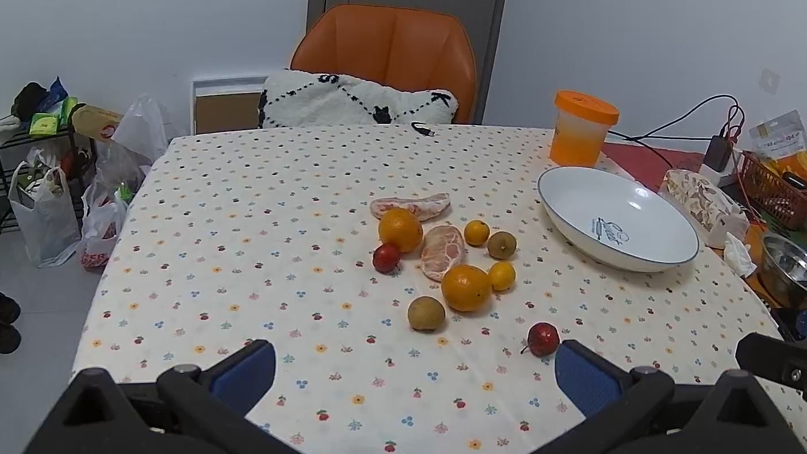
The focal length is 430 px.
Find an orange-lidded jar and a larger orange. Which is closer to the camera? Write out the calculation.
Orange-lidded jar: at (585, 120), depth ~ 56.5 cm
Larger orange: at (464, 285), depth ~ 32.1 cm
Comparison: 32.1 < 56.5
Closer: larger orange
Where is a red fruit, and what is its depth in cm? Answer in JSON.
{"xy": [385, 259], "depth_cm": 35.5}
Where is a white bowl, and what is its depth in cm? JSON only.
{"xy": [620, 223], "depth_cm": 48.3}
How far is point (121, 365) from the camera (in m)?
0.237
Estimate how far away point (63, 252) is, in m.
1.279
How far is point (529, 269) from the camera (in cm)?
39.6
